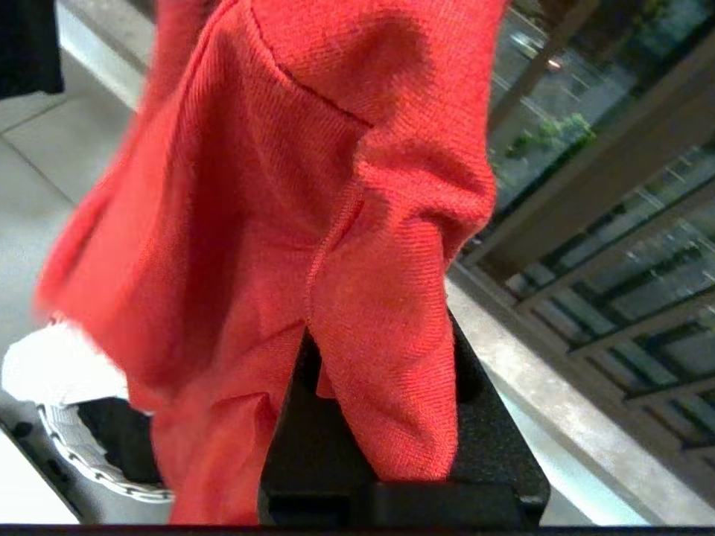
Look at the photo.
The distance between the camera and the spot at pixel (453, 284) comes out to 89.1 cm.
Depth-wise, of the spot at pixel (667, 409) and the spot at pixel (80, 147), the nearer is the spot at pixel (667, 409).
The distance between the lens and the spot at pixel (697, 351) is 77.6 cm.
